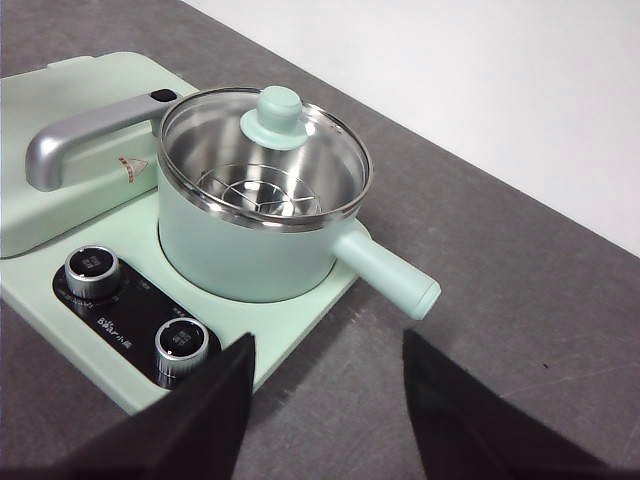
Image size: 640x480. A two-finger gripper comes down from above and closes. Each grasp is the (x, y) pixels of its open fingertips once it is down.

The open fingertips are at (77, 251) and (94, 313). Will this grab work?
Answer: Yes

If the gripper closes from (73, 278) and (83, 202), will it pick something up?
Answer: No

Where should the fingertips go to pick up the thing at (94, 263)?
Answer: [[88, 239], [100, 324]]

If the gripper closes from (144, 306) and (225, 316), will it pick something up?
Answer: No

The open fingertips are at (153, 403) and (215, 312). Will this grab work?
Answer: No

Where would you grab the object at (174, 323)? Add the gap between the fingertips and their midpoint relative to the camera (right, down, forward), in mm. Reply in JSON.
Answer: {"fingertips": [[136, 350], [224, 352]], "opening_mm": 55, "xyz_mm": [-96, 74, 296]}

